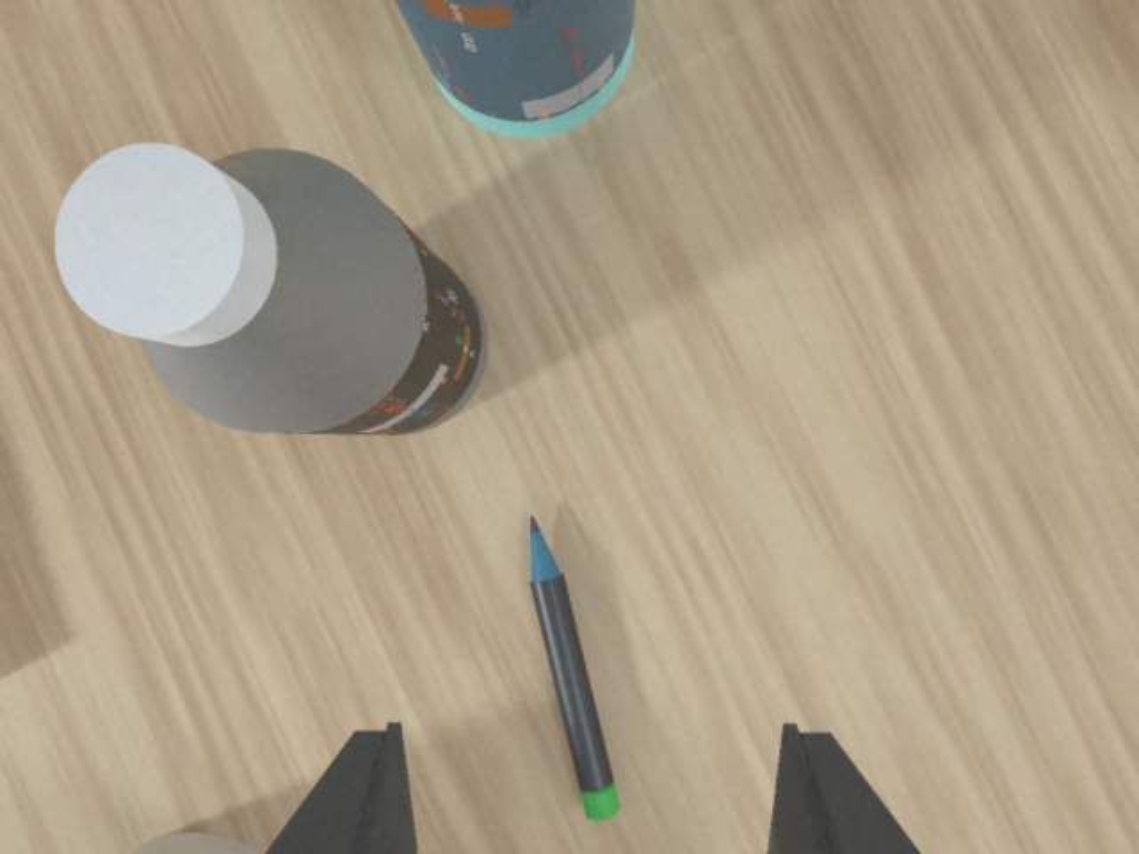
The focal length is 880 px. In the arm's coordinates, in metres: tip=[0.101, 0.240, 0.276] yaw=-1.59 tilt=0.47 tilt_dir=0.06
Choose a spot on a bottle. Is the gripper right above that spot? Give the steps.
Bottle: at (271, 290)
Where the gripper would land: (614, 543)
Offset right in the image ~ -0.057 m
Offset up in the image ~ 0.059 m
Image right, in the arm's axes = (cos(yaw), sin(yaw)) = (cos(-1.59), sin(-1.59)) = (-0.019, -1.000)
Image up, in the arm's axes = (-sin(yaw), cos(yaw)) = (1.000, -0.019)
Move = offset right * image right + offset up * image up = -0.057 * (-0.019, -1.000) + 0.059 * (1.000, -0.019) = (0.060, 0.056) m
New position = tip + move = (0.101, 0.240) + (0.060, 0.056) = (0.161, 0.296) m
Distance to move = sqrt(0.060**2 + 0.056**2) = 0.082 m
Lined up (within 0.02 m)? 0.082 >= 0.02, so no
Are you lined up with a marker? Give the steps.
Marker: at (572, 682)
Where the gripper would land: (614, 543)
Offset right in the image ~ -0.013 m
Offset up in the image ~ -0.040 m
Image right, in the arm's axes = (cos(yaw), sin(yaw)) = (cos(-1.59), sin(-1.59)) = (-0.019, -1.000)
Image up, in the arm's axes = (-sin(yaw), cos(yaw)) = (1.000, -0.019)
Move = offset right * image right + offset up * image up = -0.013 * (-0.019, -1.000) + (-0.040) * (1.000, -0.019) = (-0.040, 0.014) m
New position = tip + move = (0.101, 0.240) + (-0.040, 0.014) = (0.061, 0.254) m
Distance to move = sqrt((-0.040)**2 + 0.014**2) = 0.042 m
Lined up (within 0.02 m)? 0.042 >= 0.02, so no
